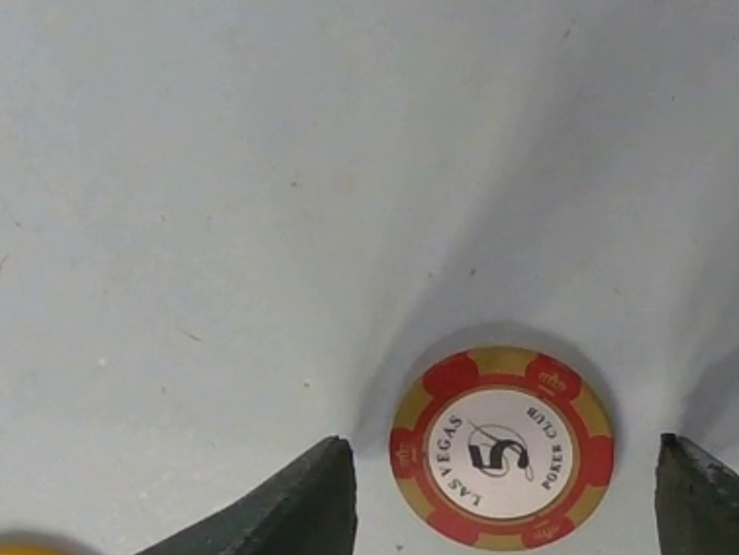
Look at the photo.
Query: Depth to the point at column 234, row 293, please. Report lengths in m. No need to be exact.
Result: 0.15 m.
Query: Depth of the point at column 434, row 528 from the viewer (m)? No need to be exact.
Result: 0.15 m.
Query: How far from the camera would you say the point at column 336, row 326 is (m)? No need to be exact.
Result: 0.15 m.
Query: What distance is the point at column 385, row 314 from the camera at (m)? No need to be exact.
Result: 0.15 m.
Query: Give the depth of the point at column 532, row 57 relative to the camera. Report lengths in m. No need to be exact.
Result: 0.13 m.
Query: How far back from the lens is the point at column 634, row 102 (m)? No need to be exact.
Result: 0.13 m.
